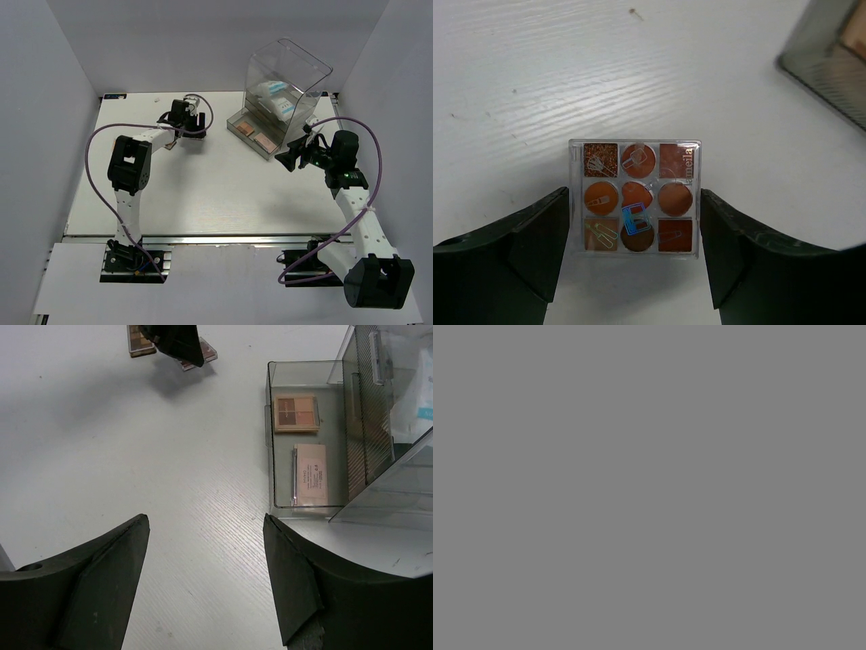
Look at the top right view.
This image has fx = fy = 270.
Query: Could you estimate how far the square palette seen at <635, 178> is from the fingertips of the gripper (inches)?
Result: Around 0.7 in to the square palette seen at <635, 178>.
